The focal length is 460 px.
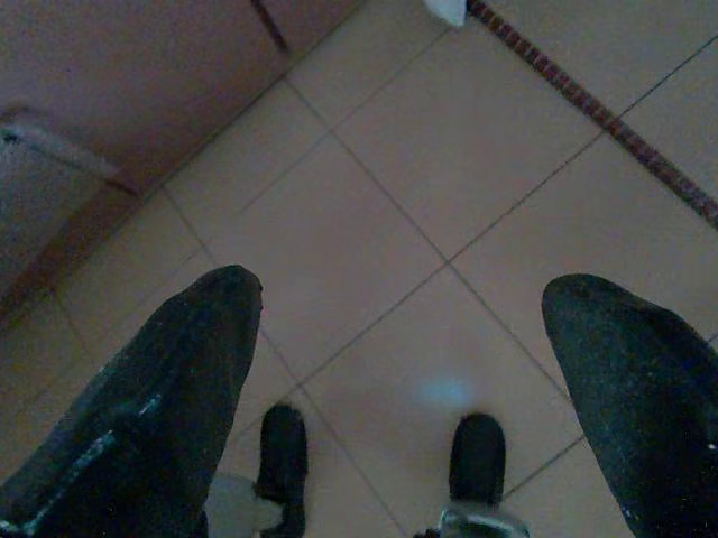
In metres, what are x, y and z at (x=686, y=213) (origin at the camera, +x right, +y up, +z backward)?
(0.465, 0.071, -0.644)

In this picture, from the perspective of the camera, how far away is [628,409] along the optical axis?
71 mm

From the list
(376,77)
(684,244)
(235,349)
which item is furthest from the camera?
(376,77)

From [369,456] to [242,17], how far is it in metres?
0.698

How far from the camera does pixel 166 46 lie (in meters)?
0.645

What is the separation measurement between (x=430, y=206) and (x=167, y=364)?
69.2 cm

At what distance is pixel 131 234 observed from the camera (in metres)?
0.870

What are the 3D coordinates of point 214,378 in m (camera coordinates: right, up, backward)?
(-0.024, -0.019, -0.074)

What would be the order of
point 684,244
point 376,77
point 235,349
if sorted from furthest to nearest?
point 376,77 → point 684,244 → point 235,349

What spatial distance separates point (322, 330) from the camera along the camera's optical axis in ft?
2.435

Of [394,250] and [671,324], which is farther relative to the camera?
[394,250]

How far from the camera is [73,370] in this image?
0.858m

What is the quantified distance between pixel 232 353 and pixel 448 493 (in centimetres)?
67.3

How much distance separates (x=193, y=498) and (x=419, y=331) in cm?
64.9

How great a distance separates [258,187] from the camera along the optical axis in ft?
2.697

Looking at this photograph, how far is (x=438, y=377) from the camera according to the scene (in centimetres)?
68.8

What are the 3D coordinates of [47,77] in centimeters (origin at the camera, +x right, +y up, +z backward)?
(-39.5, 23.5, -57.4)

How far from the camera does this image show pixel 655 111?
677 mm

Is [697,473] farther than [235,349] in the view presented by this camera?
No

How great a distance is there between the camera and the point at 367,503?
0.680 metres

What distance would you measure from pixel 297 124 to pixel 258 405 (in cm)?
49.1

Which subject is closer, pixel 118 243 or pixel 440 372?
pixel 440 372

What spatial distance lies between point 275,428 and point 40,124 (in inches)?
21.51
